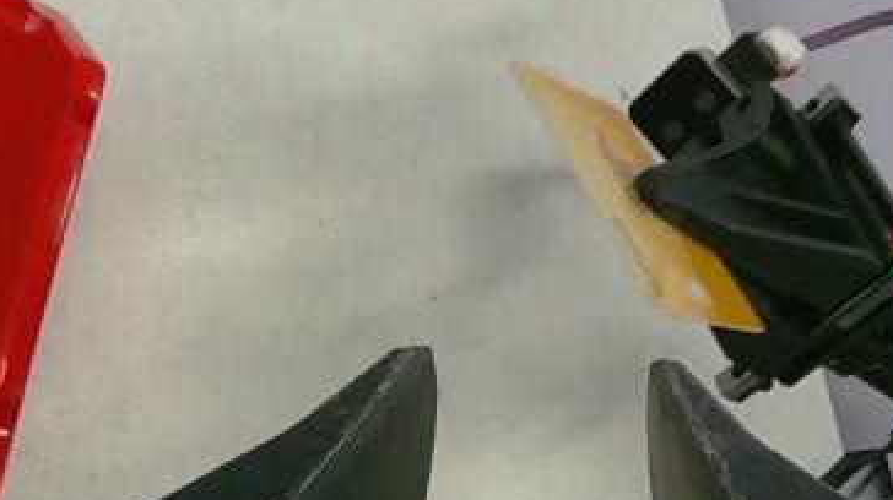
Q: How far should the hand move laterally to line up with the gold card seen at column 680, row 270? A rough figure will do.
A: right by 0.03 m
Q: How far does the arm still need to advance before the fingertips are even with the gold card seen at column 680, row 270? A rough figure will do.
A: 0.07 m
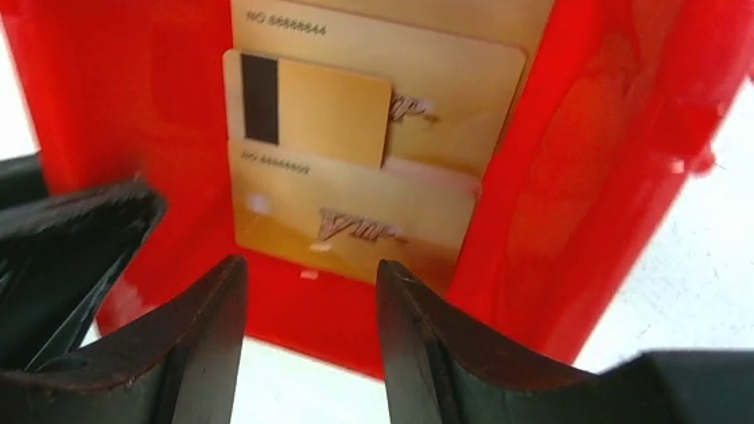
Q: How far does the arm still need to advance before the fingertips are even with the golden credit card seen at column 313, row 212? A rough figure will do.
A: 0.04 m
